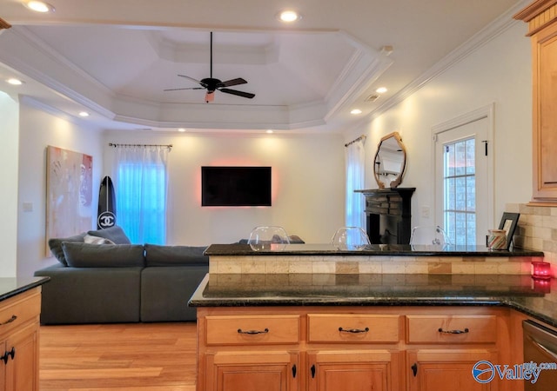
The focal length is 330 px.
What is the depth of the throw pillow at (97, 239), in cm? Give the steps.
Opposite edges: (83, 237), (115, 243)
Physical size ≈ 38.6 cm
Size in pixels = √((115 - 83)² + (243 - 237)²) = 33 px
Depth = focal length × physical size / size in pixels = 330 × 38.6 / 33 = 386.0 cm
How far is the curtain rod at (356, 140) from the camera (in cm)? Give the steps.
Opposite edges: (344, 144), (366, 136)
Physical size ≈ 39.8 cm
Size in pixels = √((366 - 344)² + (144 - 136)²) = 23 px
Depth = focal length × physical size / size in pixels = 330 × 39.8 / 23 = 571.0 cm
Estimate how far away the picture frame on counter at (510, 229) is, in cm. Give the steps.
Opposite edges: (516, 212), (505, 249)
Physical size ≈ 25.7 cm
Size in pixels = √((516 - 505)² + (249 - 212)²) = 39 px
Depth = focal length × physical size / size in pixels = 330 × 25.7 / 39 = 217.5 cm
